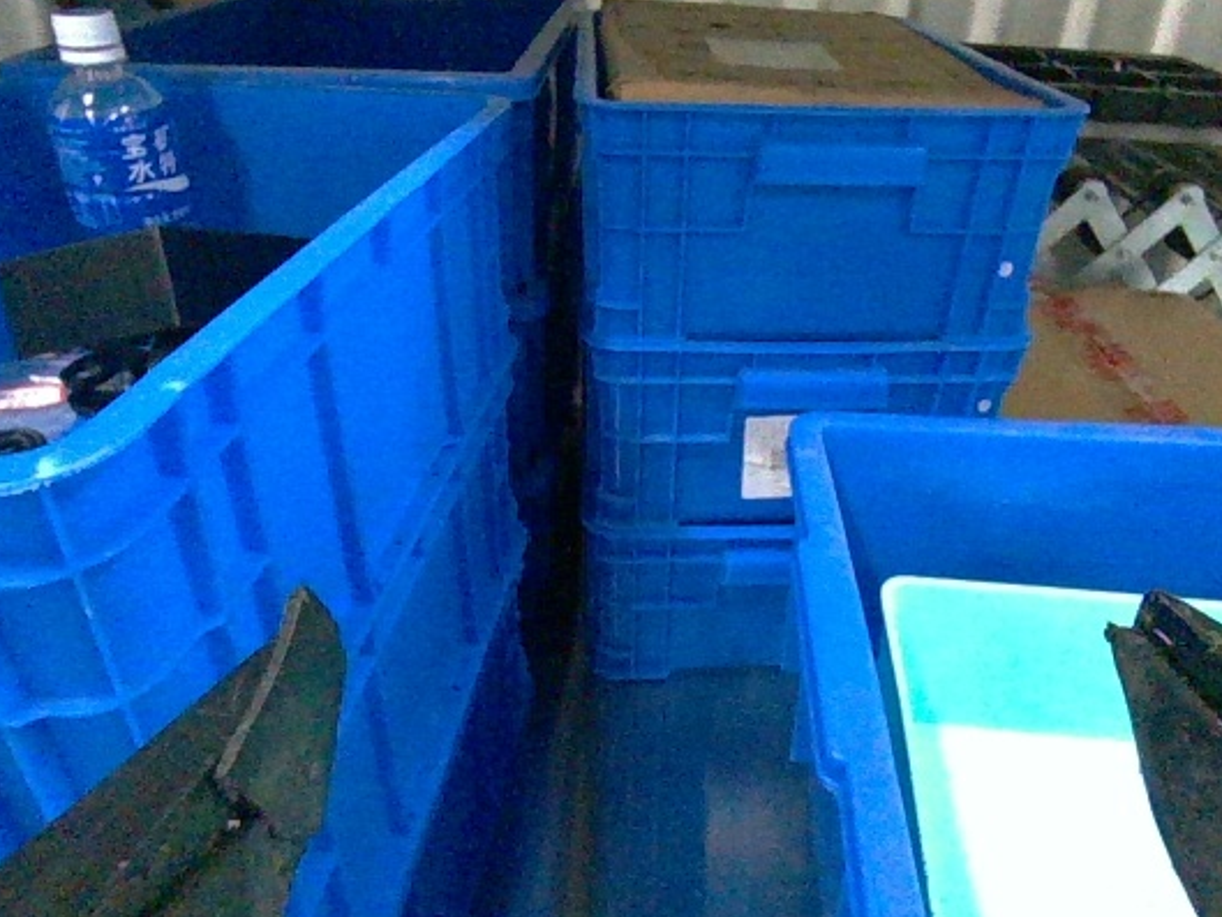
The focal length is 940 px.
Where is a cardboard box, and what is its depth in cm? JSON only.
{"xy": [666, 51], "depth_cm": 69.6}
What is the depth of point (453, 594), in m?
0.55
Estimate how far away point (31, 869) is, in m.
0.07
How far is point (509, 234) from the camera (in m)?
0.61
